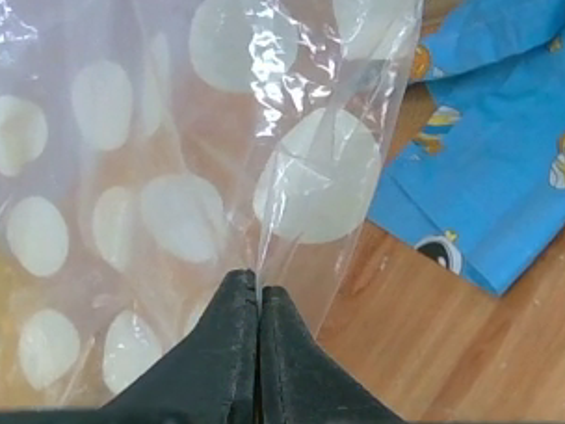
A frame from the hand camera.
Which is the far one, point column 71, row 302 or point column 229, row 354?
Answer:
point column 71, row 302
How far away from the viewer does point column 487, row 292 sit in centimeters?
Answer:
about 40.6cm
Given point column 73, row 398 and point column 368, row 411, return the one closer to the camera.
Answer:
point column 368, row 411
